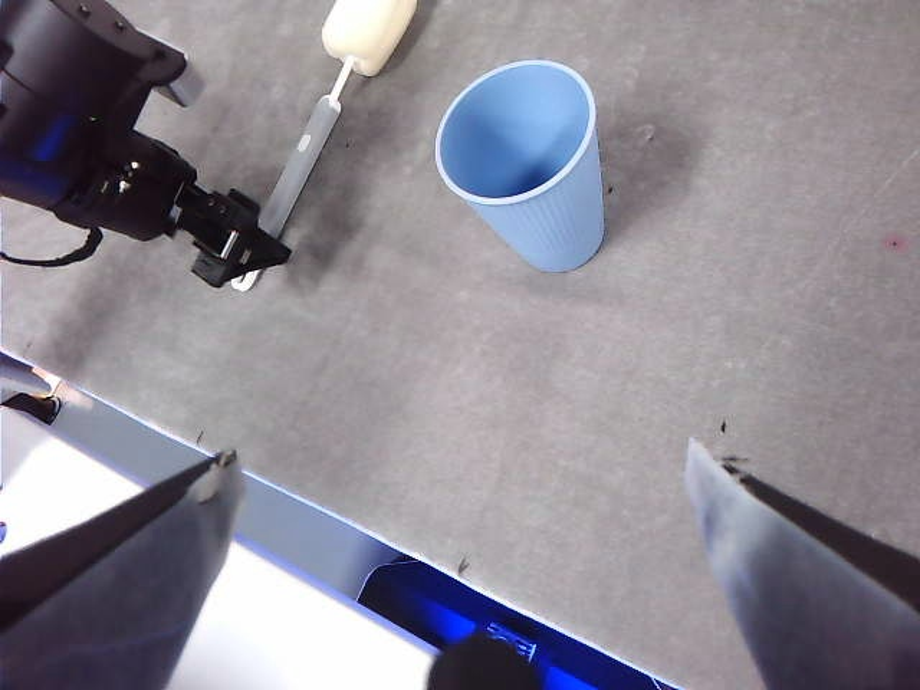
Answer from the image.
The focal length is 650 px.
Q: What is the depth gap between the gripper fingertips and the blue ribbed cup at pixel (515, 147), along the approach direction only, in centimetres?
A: 28.0 centimetres
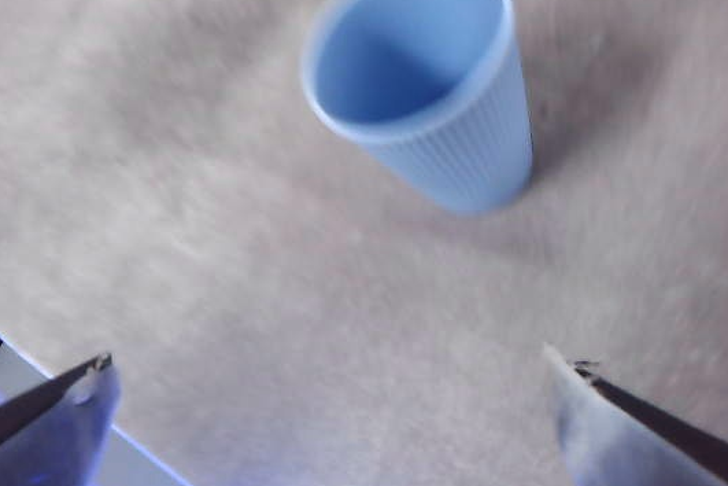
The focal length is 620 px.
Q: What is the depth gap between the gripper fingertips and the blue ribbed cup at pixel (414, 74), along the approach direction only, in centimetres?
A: 18.8 centimetres
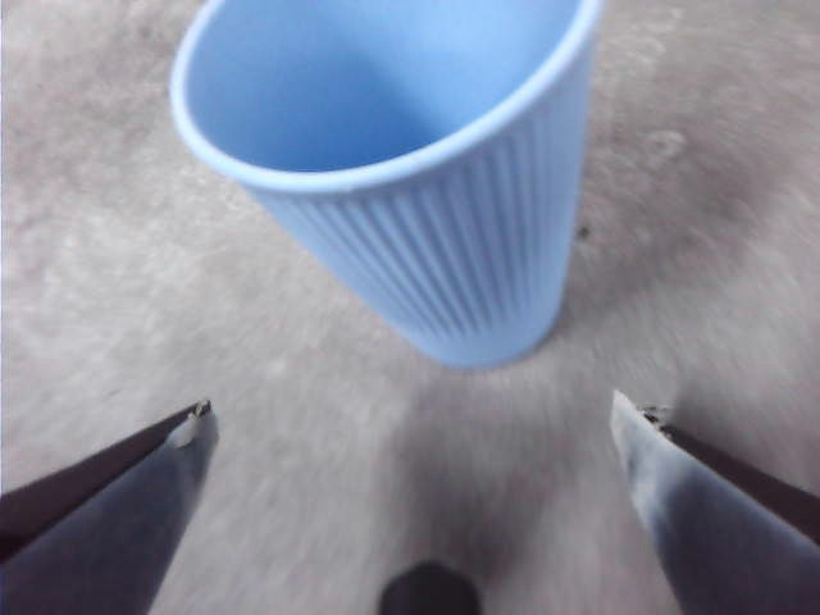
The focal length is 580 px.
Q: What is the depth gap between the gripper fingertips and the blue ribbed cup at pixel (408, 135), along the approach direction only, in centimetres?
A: 6.4 centimetres
